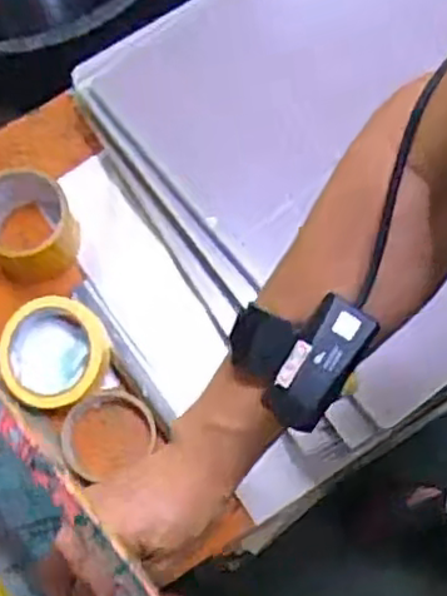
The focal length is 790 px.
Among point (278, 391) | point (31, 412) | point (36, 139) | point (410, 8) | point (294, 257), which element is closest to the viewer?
point (278, 391)

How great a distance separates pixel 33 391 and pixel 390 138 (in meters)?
0.43

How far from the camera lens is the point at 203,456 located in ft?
1.51

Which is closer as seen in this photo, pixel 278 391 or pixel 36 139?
pixel 278 391

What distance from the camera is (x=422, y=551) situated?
1.24m

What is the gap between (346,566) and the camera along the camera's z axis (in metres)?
1.24

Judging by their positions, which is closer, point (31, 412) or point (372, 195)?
point (372, 195)

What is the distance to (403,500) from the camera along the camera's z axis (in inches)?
48.79

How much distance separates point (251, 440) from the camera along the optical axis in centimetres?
45.7

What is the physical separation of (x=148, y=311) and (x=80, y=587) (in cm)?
40.3

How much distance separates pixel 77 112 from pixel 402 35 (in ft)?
1.23

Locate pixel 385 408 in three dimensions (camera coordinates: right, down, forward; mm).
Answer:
(135, 93, 650)

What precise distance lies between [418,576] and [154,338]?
70.3cm

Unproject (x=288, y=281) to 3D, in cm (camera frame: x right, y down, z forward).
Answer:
(3.7, -0.7, 45.1)

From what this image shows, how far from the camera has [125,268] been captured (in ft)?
2.68

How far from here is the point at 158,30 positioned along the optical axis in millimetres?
813

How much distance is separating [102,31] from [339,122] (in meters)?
0.30

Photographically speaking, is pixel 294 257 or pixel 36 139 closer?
pixel 294 257

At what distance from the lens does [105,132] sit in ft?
2.50

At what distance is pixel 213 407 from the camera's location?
476 millimetres

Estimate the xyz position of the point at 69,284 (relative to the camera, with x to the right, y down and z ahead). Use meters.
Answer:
(-0.143, -0.008, 0.759)

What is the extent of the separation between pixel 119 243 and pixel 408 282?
16.85 inches

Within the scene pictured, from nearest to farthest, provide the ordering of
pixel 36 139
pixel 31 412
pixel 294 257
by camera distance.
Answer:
1. pixel 294 257
2. pixel 31 412
3. pixel 36 139
